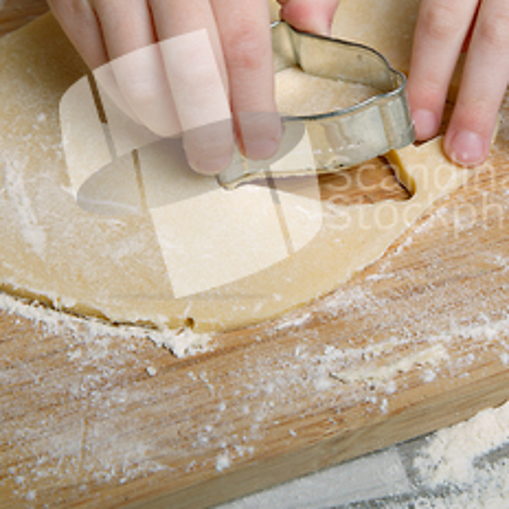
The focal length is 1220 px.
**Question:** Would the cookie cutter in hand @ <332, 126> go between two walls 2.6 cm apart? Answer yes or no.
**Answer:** no

